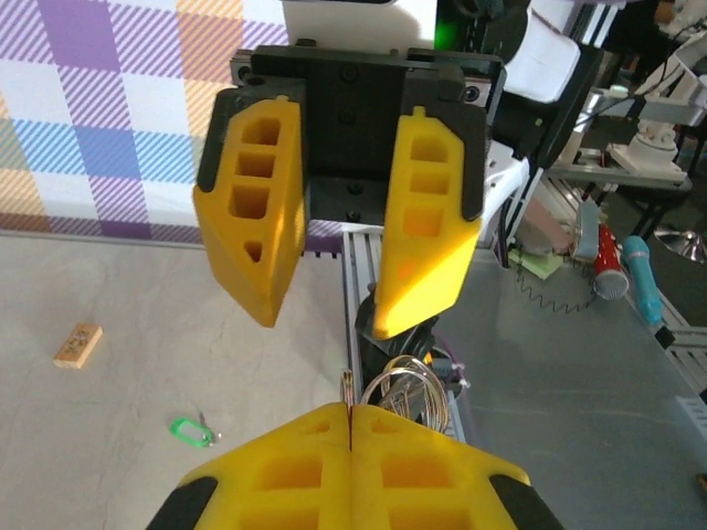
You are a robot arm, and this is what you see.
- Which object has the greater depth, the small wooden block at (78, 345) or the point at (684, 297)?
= point at (684, 297)
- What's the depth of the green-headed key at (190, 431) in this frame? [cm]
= 48.7
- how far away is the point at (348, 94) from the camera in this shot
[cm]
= 14.4
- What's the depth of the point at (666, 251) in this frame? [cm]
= 255.2
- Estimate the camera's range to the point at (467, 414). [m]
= 0.552
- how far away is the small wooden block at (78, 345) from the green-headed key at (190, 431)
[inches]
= 7.5
